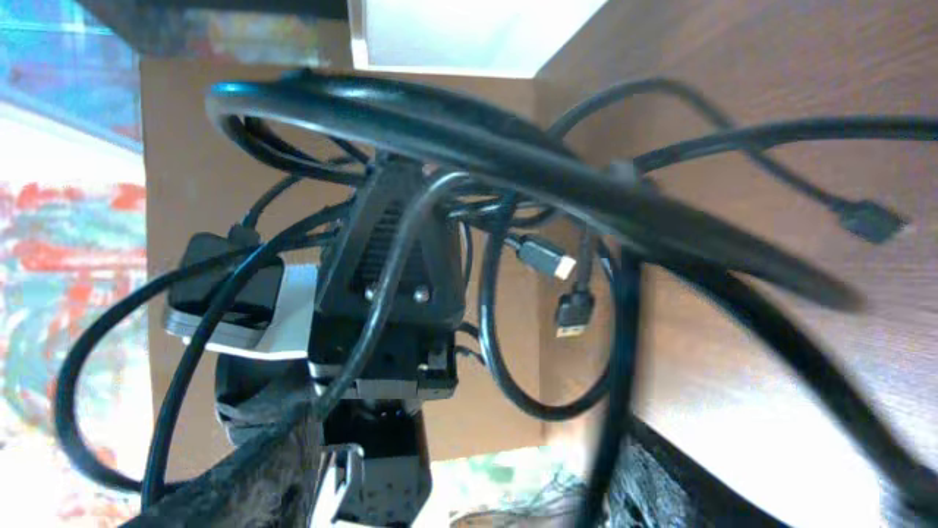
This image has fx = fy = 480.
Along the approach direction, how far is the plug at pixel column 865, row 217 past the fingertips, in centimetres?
26.6 cm
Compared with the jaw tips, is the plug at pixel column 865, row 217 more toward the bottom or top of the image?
top
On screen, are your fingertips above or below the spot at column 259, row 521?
above
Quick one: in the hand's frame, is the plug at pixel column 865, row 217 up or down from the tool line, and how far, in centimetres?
4.5 cm down
